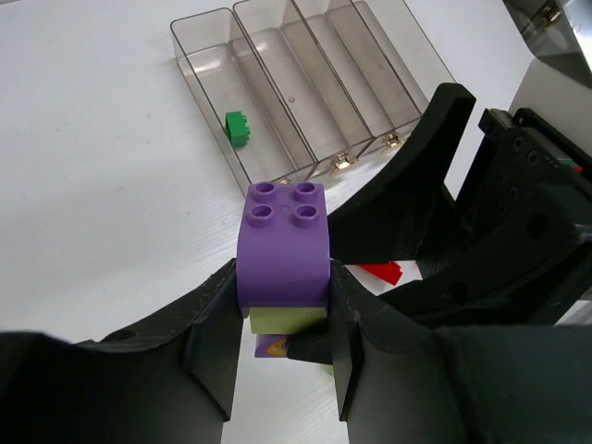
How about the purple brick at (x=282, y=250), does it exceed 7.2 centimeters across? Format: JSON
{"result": false}

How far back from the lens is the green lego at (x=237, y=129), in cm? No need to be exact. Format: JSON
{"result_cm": 43}

